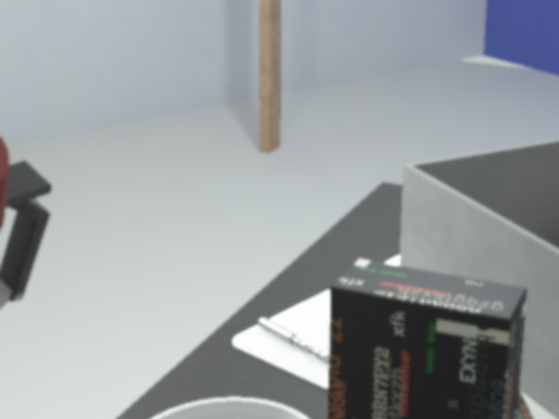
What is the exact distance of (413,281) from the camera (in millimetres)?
533

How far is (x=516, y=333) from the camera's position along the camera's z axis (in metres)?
0.515

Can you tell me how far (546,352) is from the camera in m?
0.730

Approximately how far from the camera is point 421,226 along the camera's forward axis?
85.7 centimetres
